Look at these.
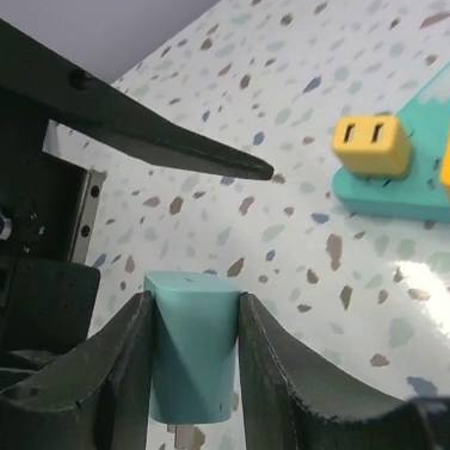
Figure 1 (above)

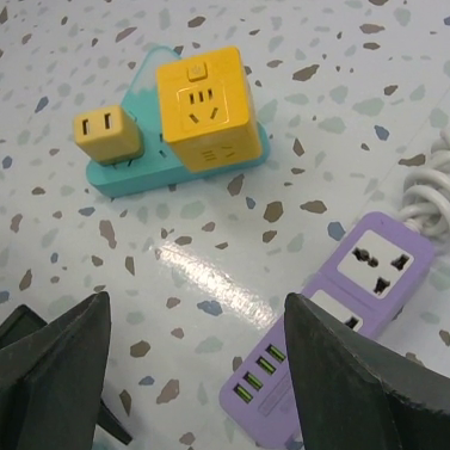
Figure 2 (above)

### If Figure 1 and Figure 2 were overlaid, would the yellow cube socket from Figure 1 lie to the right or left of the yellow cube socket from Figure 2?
right

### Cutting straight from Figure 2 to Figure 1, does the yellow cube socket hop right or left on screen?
right

